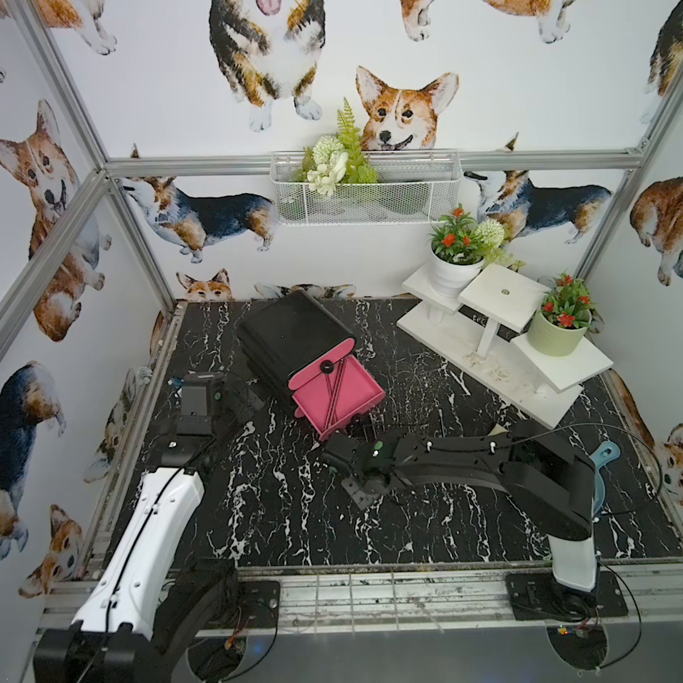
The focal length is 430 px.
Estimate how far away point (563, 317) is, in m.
0.832
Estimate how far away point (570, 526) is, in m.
0.483
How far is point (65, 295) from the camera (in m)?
0.815
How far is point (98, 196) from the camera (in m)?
0.906
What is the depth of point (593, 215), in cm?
108.4
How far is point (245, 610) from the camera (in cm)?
74.3
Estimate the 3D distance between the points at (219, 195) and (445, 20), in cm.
59.6
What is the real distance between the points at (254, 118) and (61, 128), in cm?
36.9
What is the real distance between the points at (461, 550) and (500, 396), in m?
0.367
